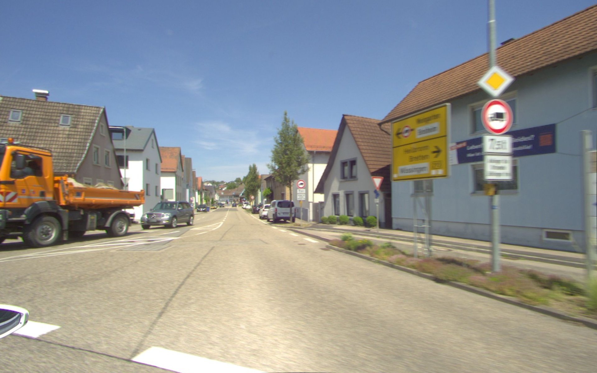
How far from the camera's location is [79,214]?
1092 centimetres

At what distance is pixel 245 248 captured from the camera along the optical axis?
31.8ft

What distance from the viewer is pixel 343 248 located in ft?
31.4

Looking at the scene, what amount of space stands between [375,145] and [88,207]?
17.1 meters

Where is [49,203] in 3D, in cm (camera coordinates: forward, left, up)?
(963, 787, -35)

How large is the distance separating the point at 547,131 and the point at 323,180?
1593 centimetres

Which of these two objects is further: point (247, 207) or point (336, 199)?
point (247, 207)

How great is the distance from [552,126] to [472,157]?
3.11 metres

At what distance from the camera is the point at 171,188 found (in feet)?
138

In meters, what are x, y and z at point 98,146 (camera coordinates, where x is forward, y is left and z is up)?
(22.63, 14.83, 3.28)

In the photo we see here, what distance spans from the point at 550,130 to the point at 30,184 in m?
17.2

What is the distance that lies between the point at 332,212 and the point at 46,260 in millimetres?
19275

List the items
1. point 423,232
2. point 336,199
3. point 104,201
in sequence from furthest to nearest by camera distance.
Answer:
point 336,199
point 423,232
point 104,201

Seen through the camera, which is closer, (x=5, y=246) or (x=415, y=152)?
(x=415, y=152)

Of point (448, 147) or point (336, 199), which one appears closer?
point (448, 147)

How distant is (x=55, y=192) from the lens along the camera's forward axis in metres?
10.4

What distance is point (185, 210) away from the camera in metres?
19.9

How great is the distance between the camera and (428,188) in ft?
60.4

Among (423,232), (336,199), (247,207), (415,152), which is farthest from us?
(247,207)

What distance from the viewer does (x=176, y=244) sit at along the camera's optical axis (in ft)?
33.6

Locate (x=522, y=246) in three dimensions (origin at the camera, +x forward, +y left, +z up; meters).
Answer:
(11.66, -8.56, -2.00)

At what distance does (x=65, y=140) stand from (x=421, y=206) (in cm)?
2310

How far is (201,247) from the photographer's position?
31.5 ft
